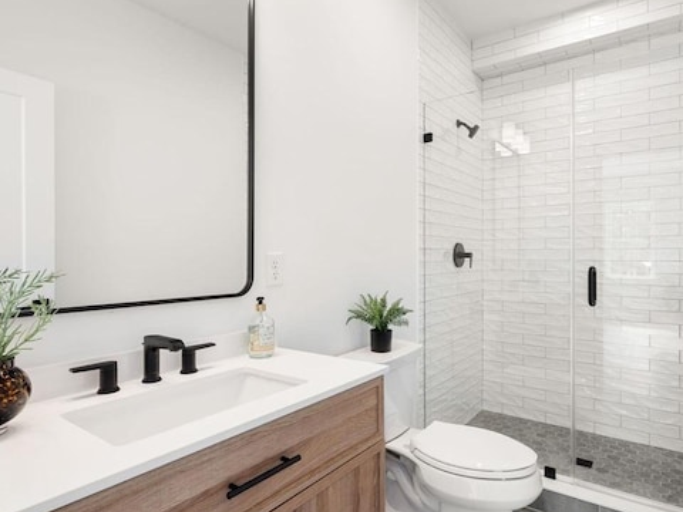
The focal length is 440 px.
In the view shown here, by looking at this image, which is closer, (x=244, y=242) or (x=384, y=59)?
(x=244, y=242)

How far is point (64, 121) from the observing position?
1.10 meters

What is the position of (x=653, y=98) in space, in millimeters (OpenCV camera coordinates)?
(1670, -839, 2252)

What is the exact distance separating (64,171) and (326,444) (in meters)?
0.89

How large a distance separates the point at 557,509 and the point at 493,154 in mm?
1935

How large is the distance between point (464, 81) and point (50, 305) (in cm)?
267

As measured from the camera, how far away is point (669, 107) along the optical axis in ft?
7.34

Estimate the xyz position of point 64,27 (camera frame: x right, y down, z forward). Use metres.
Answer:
(-0.64, -0.53, 1.10)

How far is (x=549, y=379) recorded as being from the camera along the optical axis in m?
2.49

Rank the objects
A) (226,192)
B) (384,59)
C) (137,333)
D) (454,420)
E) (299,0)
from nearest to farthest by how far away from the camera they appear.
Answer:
(137,333), (226,192), (299,0), (384,59), (454,420)

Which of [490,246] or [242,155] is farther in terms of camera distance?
[490,246]

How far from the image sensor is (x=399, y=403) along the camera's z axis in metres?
2.11

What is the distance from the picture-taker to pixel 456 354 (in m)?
2.64

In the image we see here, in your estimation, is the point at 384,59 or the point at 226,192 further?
the point at 384,59

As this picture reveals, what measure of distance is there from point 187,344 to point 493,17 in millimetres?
2642

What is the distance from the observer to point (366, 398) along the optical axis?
1.20 m

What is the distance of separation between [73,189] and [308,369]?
732mm

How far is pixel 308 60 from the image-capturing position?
174cm

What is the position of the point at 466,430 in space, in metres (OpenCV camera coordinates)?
(0.51, 0.71, 1.75)

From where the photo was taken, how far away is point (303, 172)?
5.58 feet

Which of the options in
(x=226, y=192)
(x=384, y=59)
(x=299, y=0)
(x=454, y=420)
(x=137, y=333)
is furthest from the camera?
(x=454, y=420)

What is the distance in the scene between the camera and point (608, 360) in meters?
2.30
